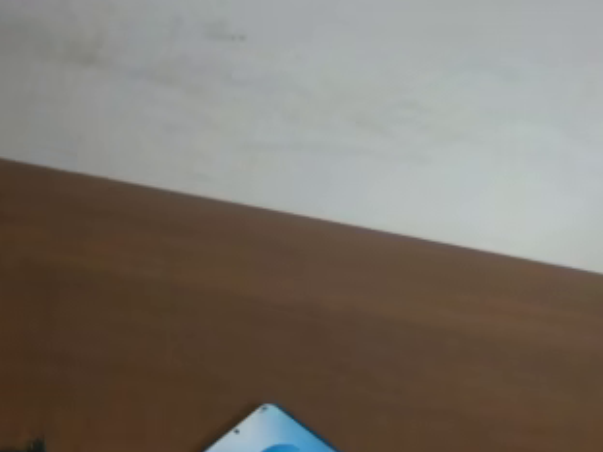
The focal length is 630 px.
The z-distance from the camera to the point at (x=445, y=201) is 66.9 centimetres.
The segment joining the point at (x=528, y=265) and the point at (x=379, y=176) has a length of 20.4 centimetres.
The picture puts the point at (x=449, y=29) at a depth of 57.5 centimetres.
